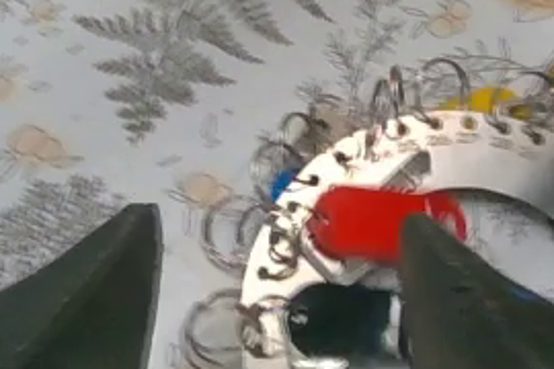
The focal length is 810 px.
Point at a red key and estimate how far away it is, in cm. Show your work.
Location: (355, 222)
Endpoints: (384, 263), (389, 189)
Span in the image = √((389 - 384)² + (263 - 189)²) = 74 px
Real span ≈ 2.3 cm
Distance from the camera = focal length × real span / span in the image = 810 × 2.3 / 74 = 25.2 cm
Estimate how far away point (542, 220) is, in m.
0.263
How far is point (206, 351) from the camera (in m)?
0.242
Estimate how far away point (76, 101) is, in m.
0.275
